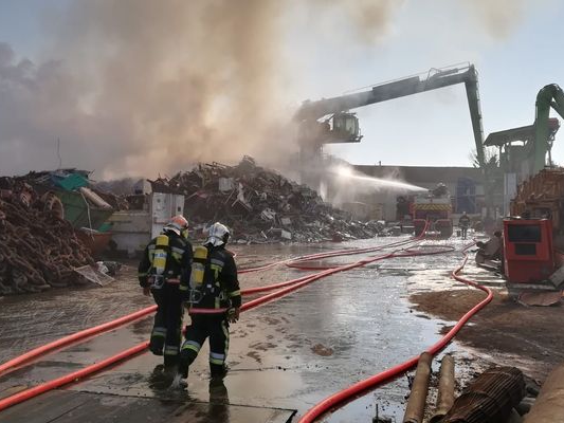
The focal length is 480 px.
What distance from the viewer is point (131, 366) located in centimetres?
474

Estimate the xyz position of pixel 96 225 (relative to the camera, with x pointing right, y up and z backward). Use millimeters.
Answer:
(-4957, -382, -12858)

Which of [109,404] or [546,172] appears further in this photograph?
[546,172]

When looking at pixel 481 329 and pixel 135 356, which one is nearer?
pixel 135 356

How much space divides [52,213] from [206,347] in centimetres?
673

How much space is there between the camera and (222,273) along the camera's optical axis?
418cm

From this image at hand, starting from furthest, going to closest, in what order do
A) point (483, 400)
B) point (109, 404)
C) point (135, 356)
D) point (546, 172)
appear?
point (546, 172) > point (135, 356) > point (109, 404) > point (483, 400)

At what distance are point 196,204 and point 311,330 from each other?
732 inches

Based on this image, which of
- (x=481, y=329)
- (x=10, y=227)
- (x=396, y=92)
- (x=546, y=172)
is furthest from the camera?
(x=396, y=92)

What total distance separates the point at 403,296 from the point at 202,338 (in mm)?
5140

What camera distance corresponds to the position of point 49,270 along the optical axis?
29.8 ft

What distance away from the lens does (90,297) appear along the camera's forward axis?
8.29m

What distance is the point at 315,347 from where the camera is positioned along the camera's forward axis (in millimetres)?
5391

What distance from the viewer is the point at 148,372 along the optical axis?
14.9ft

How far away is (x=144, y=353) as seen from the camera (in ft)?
16.9

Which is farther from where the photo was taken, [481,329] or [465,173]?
[465,173]

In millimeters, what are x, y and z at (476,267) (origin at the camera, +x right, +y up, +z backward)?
(5101, -1456, -12684)

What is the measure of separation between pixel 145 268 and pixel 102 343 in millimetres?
1500

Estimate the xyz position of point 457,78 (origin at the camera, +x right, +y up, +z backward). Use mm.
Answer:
(12432, 9400, -34250)

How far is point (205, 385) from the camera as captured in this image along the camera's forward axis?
4.19 meters

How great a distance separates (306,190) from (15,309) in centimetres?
2256

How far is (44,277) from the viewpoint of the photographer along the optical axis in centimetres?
901

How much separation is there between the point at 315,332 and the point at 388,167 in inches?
2055
